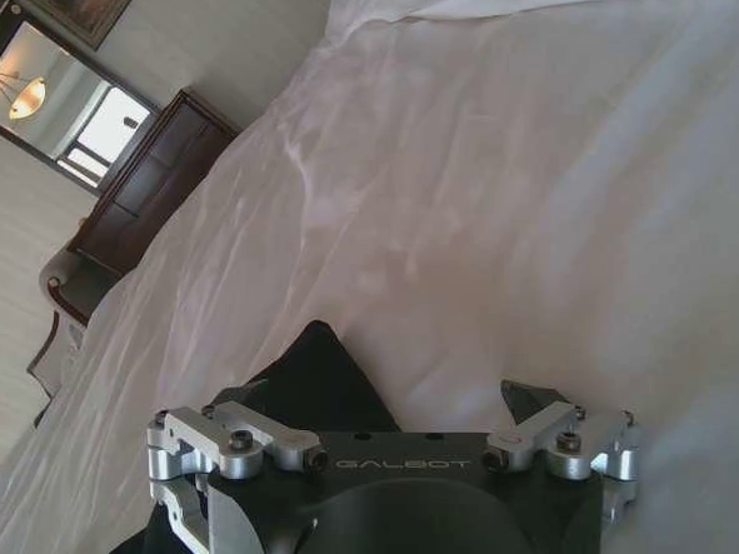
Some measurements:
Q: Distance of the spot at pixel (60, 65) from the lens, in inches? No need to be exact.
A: Approximately 112 inches.
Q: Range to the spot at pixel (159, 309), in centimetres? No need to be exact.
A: Approximately 78 centimetres.
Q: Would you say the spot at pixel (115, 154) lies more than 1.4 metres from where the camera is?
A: Yes.
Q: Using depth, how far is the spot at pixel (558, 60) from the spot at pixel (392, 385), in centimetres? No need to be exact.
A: Approximately 21 centimetres.
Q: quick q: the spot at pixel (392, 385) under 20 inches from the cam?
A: Yes.
